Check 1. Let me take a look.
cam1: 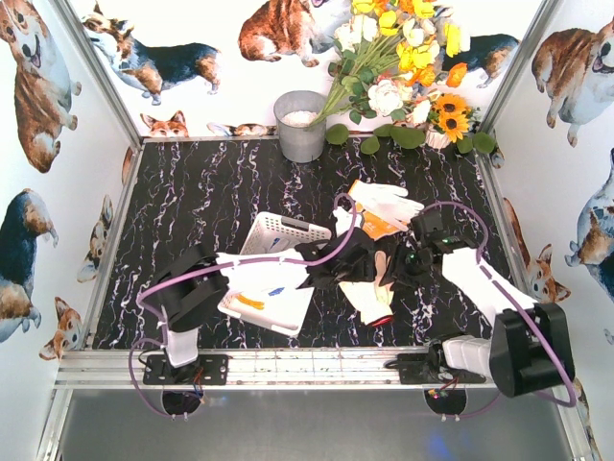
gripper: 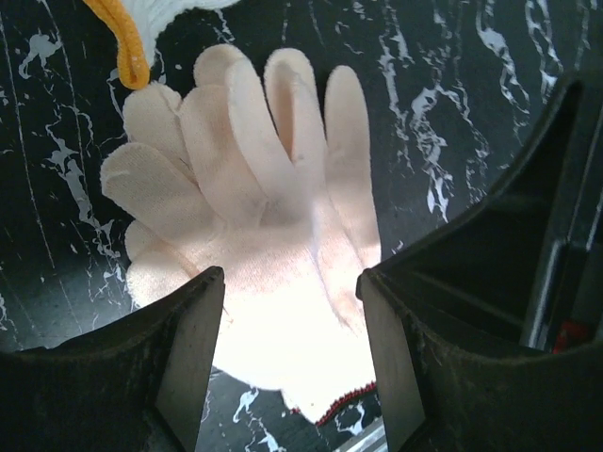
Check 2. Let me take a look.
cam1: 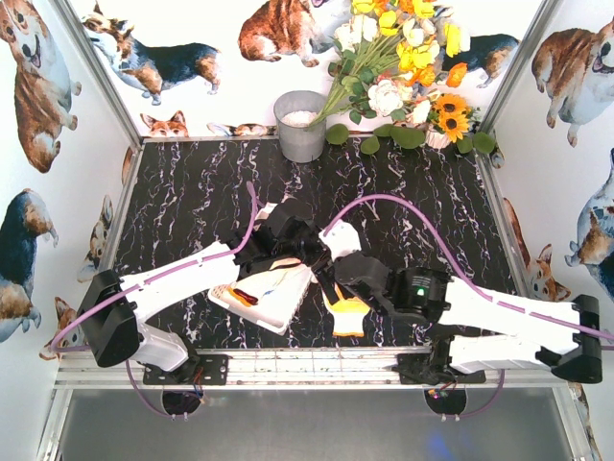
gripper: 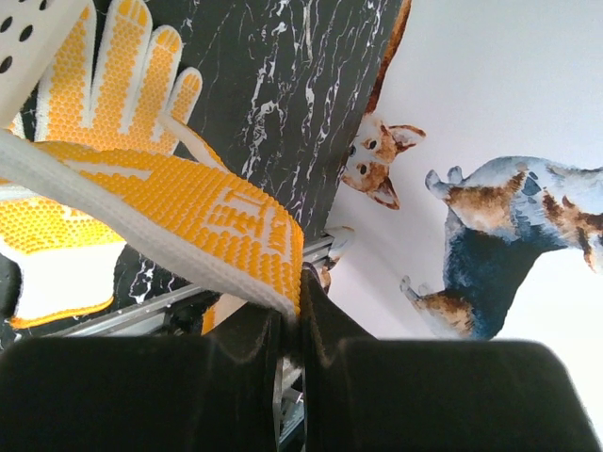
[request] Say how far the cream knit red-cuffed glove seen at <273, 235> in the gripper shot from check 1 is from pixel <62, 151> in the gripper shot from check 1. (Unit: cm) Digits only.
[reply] 10.4
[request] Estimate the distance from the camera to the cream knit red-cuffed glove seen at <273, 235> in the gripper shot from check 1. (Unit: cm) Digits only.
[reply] 18.4
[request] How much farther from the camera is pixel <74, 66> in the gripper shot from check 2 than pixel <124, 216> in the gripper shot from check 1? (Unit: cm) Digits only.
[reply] 4.1
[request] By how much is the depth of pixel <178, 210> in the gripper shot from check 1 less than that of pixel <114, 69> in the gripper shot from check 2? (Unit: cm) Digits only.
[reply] 6.1
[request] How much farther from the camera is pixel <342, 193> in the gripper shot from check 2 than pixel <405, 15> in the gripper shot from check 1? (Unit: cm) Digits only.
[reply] 48.6
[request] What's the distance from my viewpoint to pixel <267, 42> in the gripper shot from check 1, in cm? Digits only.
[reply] 19.8
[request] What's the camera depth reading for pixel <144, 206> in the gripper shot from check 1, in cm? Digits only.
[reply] 17.5
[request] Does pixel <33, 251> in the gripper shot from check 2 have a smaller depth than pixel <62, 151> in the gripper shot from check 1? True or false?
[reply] false
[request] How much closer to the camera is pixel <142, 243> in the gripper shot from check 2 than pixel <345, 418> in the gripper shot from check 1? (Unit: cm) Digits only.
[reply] 15.6
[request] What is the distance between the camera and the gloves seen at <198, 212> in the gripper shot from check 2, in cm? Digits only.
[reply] 12.4
